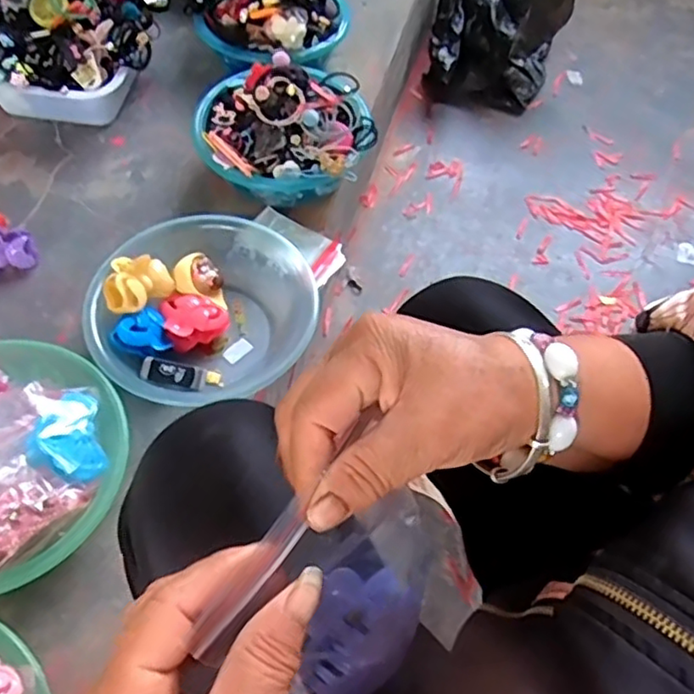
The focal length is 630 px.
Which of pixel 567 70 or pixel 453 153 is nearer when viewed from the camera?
pixel 453 153

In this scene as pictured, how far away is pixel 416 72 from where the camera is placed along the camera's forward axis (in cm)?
135.5

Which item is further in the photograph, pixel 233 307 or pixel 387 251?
pixel 387 251

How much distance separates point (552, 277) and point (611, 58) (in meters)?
0.720

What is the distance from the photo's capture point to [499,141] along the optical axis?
123.7 cm

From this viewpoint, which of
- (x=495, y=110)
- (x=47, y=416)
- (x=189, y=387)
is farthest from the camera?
(x=495, y=110)

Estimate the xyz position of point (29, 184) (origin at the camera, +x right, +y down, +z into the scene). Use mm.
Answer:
(-425, -217, 837)

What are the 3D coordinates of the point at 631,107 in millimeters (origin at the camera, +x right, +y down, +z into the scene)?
(588, -495, 1293)

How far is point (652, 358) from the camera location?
0.971ft

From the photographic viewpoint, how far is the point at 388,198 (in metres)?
1.115

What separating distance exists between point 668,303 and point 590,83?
1244 mm

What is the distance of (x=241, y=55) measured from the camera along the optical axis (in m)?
0.900

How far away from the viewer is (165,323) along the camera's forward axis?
69.4 centimetres

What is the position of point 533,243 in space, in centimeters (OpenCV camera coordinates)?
(32.3, -17.9, 108.5)

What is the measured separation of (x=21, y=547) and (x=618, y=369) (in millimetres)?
495

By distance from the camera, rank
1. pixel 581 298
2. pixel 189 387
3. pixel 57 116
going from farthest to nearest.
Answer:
pixel 581 298
pixel 57 116
pixel 189 387

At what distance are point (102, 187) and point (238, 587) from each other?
752mm

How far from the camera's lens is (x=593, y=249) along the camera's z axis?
1086mm

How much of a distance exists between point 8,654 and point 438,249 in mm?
826

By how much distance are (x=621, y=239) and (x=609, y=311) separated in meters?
0.171

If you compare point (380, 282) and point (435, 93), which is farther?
point (435, 93)

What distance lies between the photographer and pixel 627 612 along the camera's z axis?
0.666ft

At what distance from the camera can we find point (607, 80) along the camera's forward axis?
1.370 m
